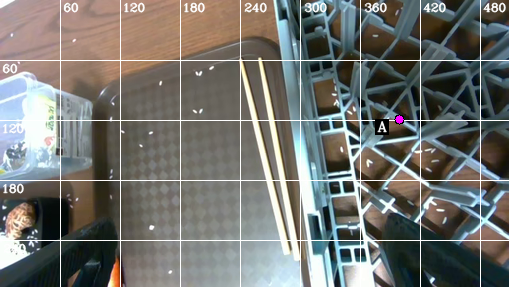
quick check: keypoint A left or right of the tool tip right
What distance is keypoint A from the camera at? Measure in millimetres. around 249 millimetres
